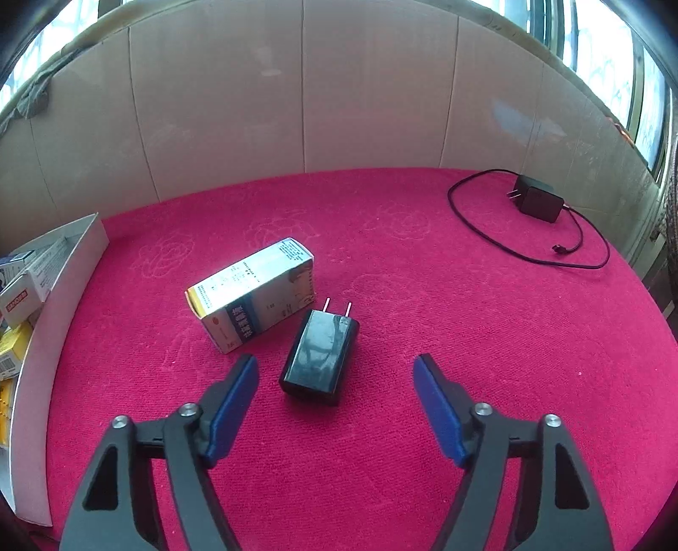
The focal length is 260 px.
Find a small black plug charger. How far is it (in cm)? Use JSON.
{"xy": [316, 364], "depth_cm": 11.6}
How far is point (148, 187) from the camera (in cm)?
25.4
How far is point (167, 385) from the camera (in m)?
0.122
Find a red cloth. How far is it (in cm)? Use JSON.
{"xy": [144, 339], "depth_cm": 14.1}
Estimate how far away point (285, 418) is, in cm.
11.6
